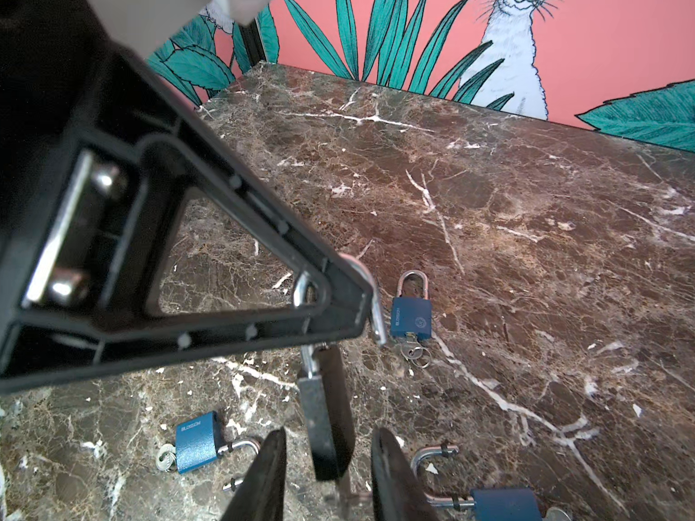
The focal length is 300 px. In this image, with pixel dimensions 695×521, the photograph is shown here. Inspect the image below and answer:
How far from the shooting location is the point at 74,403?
28.9 centimetres

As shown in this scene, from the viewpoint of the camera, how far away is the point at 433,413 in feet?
0.844

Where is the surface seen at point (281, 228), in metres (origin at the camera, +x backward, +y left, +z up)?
(-0.075, 0.017, 0.007)

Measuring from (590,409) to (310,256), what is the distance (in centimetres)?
28.6

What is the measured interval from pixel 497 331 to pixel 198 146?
0.297 metres

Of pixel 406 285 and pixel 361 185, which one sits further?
pixel 361 185

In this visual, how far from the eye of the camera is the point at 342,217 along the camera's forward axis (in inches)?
15.52

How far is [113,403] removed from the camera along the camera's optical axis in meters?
0.285

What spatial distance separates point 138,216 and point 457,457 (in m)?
0.267

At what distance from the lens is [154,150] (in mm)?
61

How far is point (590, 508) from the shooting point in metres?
0.216

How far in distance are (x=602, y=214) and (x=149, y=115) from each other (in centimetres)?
43.4

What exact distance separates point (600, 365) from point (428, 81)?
0.477 metres

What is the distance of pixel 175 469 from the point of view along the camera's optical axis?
0.813 feet

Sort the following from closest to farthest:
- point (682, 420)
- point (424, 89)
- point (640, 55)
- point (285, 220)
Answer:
point (285, 220), point (682, 420), point (640, 55), point (424, 89)

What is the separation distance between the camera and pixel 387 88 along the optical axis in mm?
558

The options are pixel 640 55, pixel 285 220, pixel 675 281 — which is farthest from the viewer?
pixel 640 55

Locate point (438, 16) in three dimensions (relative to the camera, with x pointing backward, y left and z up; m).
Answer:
(-0.484, -0.135, 0.344)

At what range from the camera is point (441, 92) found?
0.552 m

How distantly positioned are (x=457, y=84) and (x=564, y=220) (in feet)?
0.971

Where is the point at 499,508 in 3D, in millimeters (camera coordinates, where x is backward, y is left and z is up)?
(-209, -102, -157)

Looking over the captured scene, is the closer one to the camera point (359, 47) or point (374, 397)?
point (374, 397)

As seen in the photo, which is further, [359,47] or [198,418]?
[359,47]
